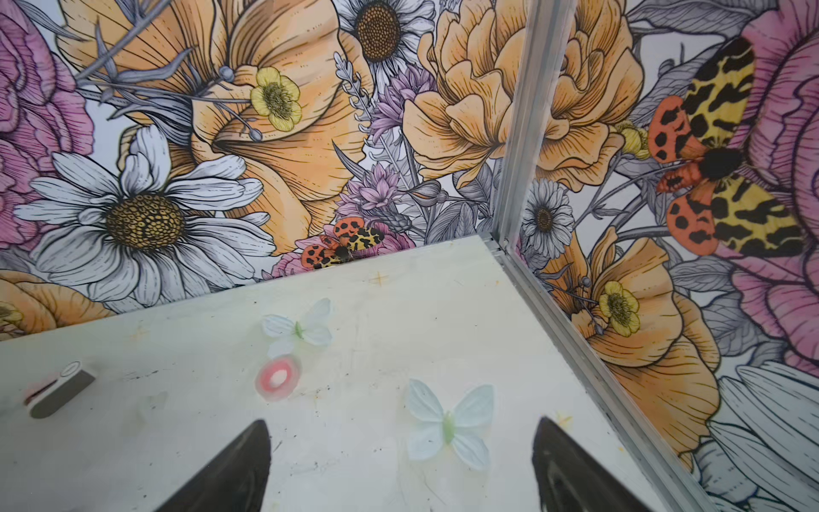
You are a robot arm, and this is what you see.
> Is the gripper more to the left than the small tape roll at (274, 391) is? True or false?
False.
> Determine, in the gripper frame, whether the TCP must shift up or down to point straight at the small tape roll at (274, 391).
Down.
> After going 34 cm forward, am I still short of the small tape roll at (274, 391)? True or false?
False.
